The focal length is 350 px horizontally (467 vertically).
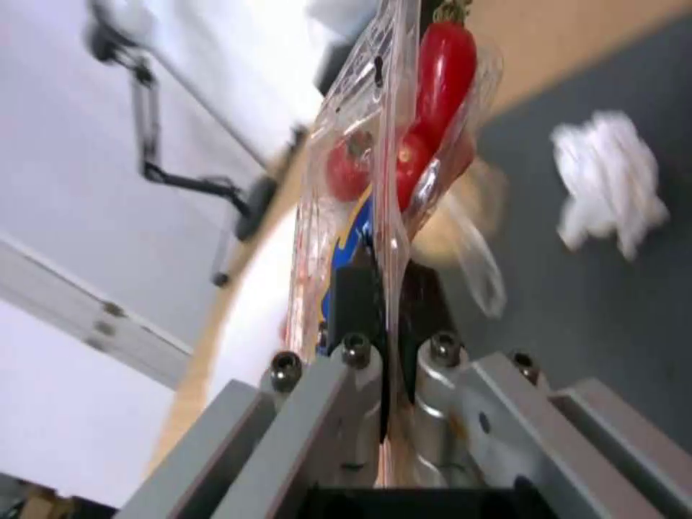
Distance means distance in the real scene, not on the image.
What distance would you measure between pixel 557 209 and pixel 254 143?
838 mm

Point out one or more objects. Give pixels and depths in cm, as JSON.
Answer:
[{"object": "crumpled white tissue", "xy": [609, 181], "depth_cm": 25.5}]

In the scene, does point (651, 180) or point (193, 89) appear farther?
point (193, 89)

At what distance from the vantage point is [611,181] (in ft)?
0.831

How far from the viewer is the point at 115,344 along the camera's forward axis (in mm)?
998

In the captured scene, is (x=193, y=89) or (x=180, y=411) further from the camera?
(x=193, y=89)

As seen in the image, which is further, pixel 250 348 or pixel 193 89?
pixel 193 89

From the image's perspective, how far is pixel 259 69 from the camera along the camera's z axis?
80.9 centimetres

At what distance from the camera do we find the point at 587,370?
0.249 meters

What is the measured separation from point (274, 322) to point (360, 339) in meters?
0.383

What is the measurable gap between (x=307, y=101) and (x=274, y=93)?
0.085 metres

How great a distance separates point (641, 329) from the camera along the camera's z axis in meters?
0.236

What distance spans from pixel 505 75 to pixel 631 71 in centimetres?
13.5

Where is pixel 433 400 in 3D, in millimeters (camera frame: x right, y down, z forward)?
(23, 28, 94)

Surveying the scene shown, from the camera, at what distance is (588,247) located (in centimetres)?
28.2

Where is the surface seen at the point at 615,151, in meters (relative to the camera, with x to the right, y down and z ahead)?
(0.196, -0.059, 0.255)

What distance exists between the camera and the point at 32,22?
83.1 centimetres

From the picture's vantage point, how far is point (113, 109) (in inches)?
38.18
